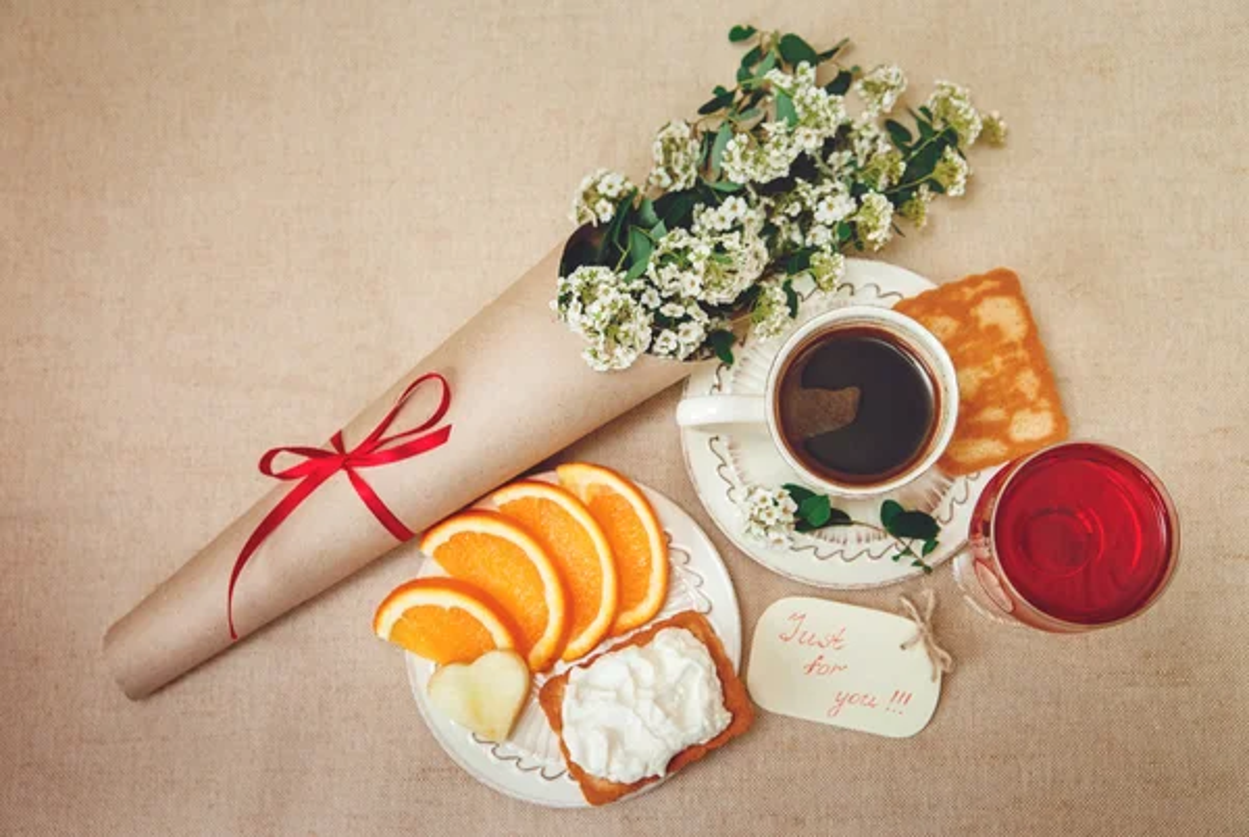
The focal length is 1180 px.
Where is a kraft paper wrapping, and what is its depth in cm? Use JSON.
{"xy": [338, 527], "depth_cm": 51.7}
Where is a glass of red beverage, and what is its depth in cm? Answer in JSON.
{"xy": [1071, 540], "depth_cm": 49.5}
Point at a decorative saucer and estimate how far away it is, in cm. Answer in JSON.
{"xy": [531, 731], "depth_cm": 51.5}
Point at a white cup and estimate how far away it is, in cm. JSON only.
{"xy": [800, 342], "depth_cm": 48.0}
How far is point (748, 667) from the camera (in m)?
0.526
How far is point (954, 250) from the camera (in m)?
0.549
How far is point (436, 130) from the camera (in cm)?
56.7
